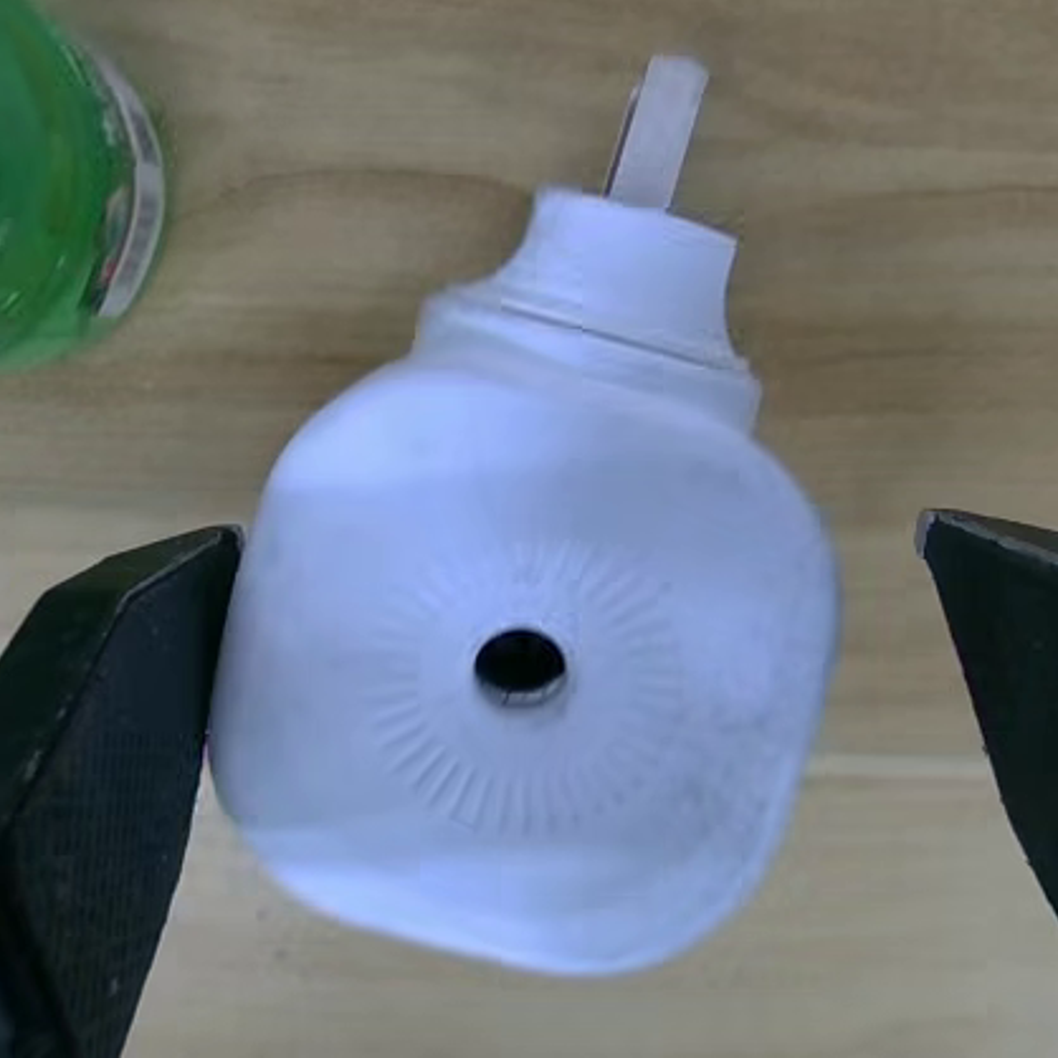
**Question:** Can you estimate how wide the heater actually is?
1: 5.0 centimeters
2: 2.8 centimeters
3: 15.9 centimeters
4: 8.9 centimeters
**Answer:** 1

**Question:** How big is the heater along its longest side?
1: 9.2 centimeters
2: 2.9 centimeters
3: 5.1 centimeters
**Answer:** 1

